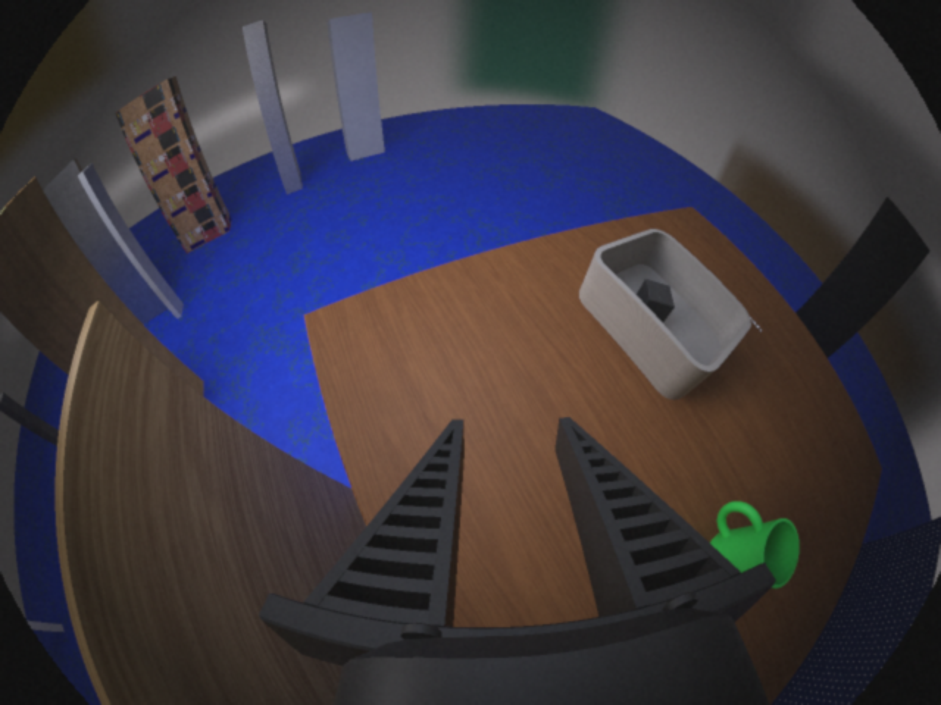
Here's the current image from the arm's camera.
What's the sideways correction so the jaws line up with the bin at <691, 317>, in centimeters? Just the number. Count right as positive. 29.2
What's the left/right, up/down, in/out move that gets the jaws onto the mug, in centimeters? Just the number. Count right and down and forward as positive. (23.3, 15.2, 2.2)
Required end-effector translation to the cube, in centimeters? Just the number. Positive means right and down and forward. (20.5, -0.5, 26.2)
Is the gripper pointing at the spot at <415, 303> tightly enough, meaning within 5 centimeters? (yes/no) No.
